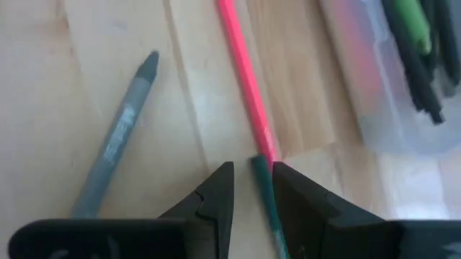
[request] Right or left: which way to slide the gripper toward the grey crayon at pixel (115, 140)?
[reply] left
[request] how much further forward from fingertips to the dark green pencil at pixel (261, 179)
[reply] I'd say 1.0 cm.
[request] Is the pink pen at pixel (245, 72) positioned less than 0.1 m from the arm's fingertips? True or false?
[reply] true
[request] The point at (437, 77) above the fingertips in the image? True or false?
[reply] True.
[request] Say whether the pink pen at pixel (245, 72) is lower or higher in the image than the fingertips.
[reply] The pink pen at pixel (245, 72) is higher in the image.
